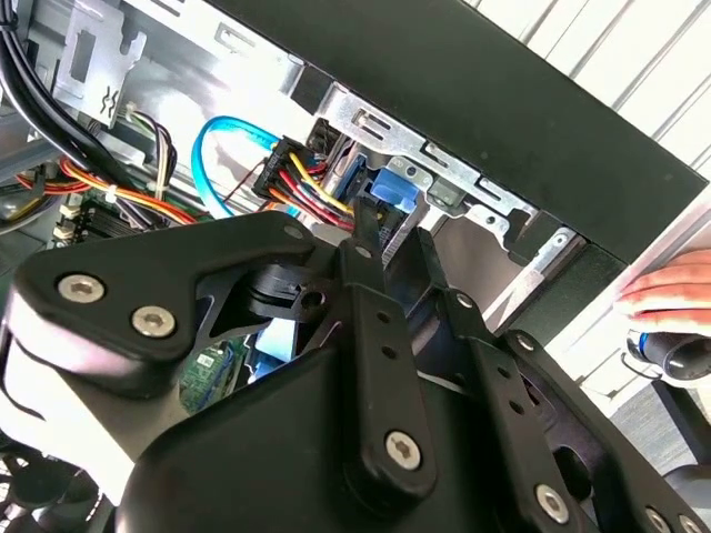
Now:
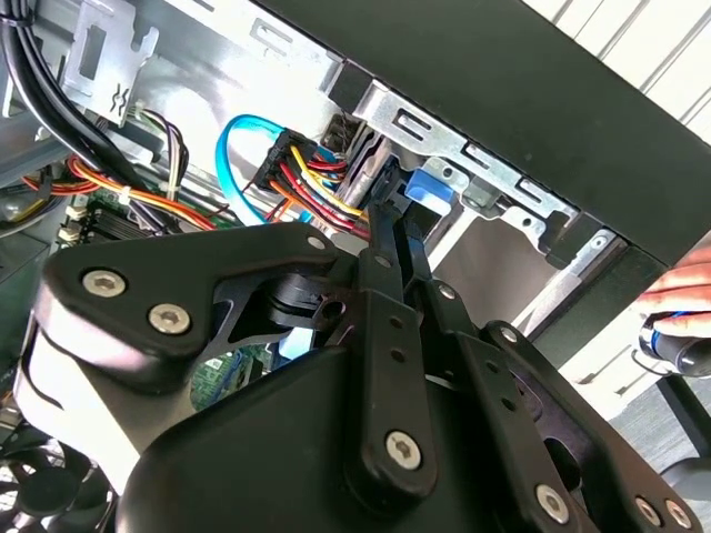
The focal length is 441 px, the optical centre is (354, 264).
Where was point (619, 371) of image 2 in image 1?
[609, 374]
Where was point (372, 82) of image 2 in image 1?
[333, 84]
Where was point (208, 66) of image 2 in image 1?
[198, 69]
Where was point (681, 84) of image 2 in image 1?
[664, 89]
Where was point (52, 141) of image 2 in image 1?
[45, 142]
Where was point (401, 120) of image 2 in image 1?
[361, 120]
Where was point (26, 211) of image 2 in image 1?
[22, 210]
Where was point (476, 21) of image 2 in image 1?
[427, 25]
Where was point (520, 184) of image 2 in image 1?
[479, 183]
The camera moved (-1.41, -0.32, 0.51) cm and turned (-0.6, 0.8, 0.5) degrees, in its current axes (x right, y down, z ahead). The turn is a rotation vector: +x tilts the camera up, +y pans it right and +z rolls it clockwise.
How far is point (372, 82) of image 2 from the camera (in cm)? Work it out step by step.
Same point in image 1: (333, 84)
Lens distortion: small
Corrected for the turn = (333, 84) rotated by (0.6, -0.8, -0.5) degrees = (325, 79)
Shift in x = 325 - 372 = -47 px
Pixels from centre = 325 - 354 = -29 px
Depth = (focal length * move right - pixels from centre * move ahead) / shift = (441 * (-1.41) - (-29) * 0.51) / (-47) = (-621.81 - (-14.79)) / (-47) = -607.02 / (-47) = 12.9 cm
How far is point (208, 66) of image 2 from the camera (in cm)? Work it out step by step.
Same point in image 1: (198, 69)
Lens distortion: small
Corrected for the turn = (198, 69) rotated by (0.6, -0.8, -0.5) degrees = (189, 64)
Shift in x = 189 - 208 = -19 px
Pixels from centre = 189 - 354 = -165 px
Depth = (focal length * move right - pixels from centre * move ahead) / shift = (441 * (-1.41) - (-165) * 0.51) / (-19) = (-621.81 - (-84.15)) / (-19) = -537.66 / (-19) = 28.3 cm
